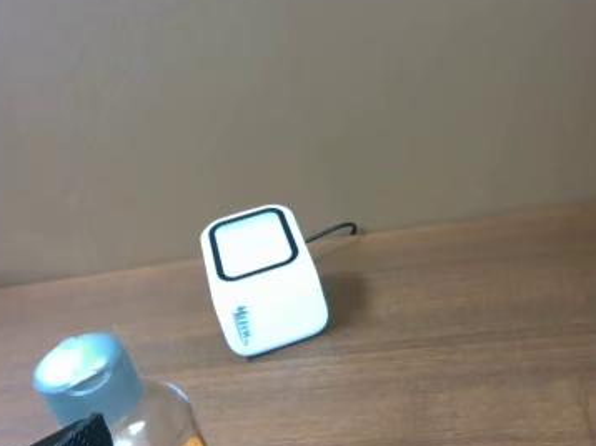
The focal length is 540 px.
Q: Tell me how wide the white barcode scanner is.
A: ~8.7 centimeters
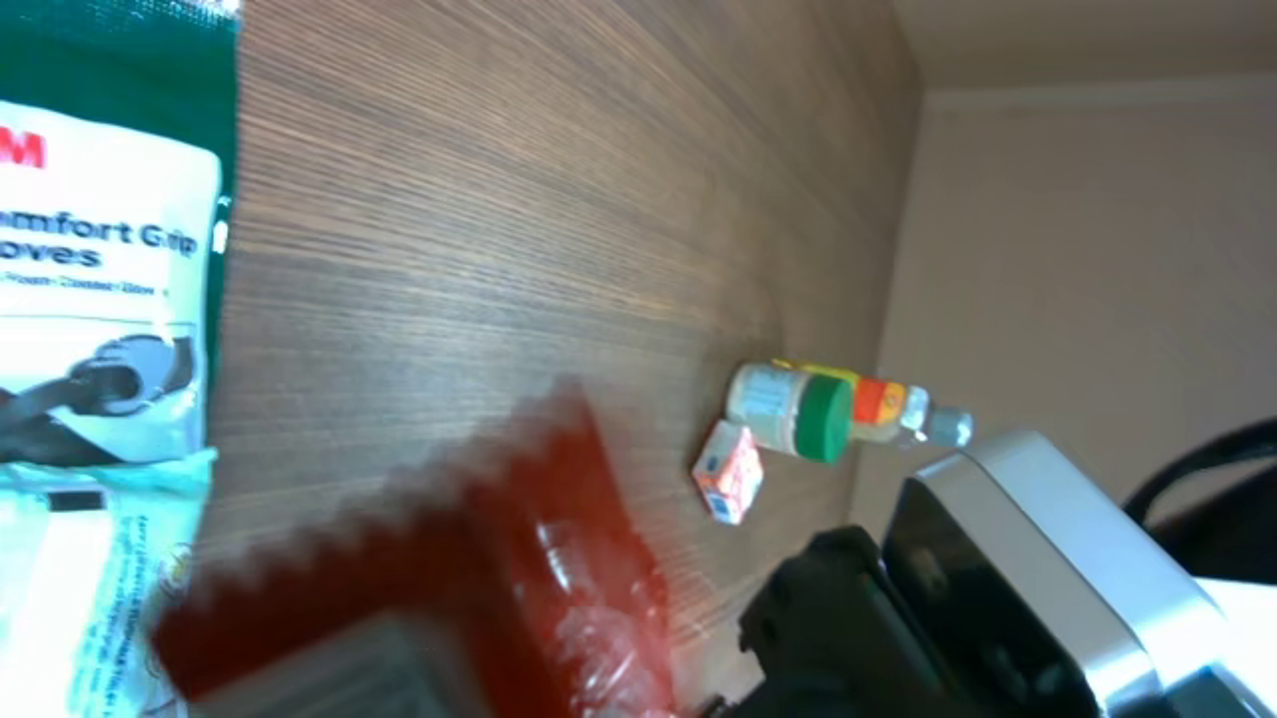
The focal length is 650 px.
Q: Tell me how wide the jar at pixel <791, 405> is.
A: ~6.0 centimeters
